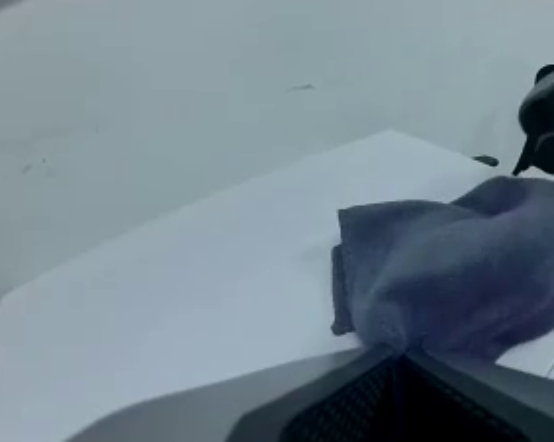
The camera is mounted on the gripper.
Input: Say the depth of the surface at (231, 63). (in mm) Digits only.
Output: 664
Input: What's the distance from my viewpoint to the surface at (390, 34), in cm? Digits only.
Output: 71.3
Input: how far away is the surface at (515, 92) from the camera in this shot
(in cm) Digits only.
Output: 94.9
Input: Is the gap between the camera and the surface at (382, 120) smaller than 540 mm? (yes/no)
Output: no
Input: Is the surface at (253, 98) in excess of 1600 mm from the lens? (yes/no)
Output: no
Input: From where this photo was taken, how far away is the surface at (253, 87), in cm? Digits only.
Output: 70.4
